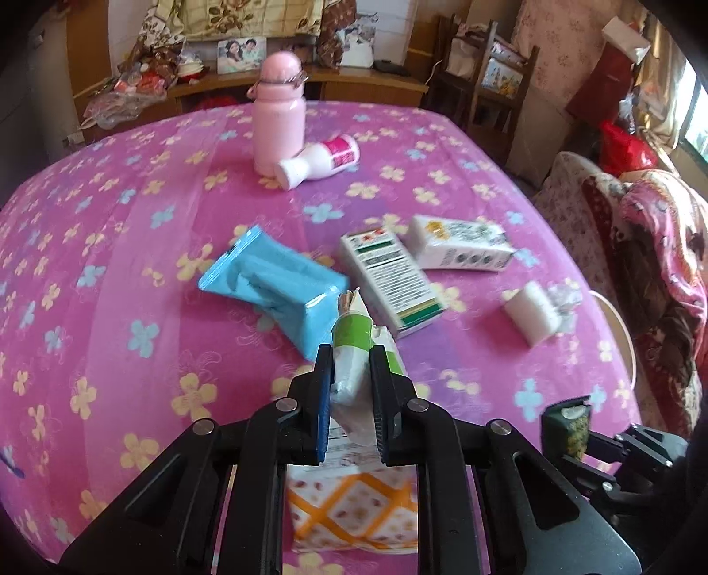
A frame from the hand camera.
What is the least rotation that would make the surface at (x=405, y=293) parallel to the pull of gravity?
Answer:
~89°
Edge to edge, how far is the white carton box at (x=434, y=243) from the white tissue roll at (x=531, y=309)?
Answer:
~4 centimeters
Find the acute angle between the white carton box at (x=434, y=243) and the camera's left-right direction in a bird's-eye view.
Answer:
~5°
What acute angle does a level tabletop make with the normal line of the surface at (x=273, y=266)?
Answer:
~72°
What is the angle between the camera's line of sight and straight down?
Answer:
~36°
